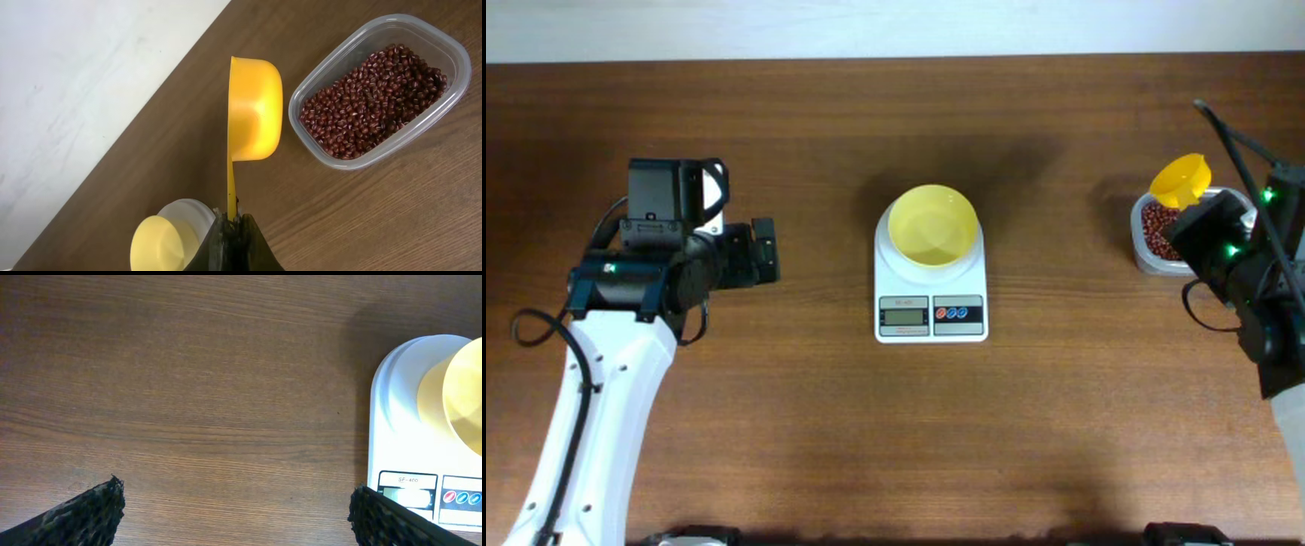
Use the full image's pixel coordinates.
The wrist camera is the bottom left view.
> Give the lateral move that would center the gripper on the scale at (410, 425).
Looks like 18.2 cm right.
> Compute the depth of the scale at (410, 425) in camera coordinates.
Maybe 26.0 cm.
